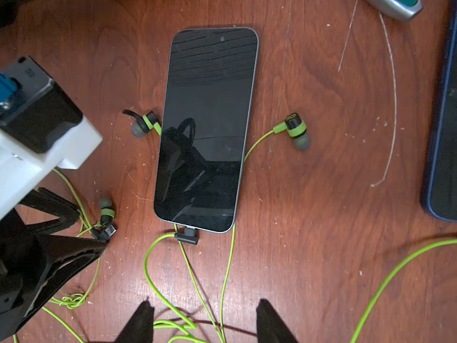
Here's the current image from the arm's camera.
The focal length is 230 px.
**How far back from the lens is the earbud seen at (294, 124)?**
15.7 centimetres.

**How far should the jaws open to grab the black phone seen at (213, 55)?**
6.9 centimetres.

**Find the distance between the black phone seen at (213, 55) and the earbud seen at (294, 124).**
8.0 centimetres.

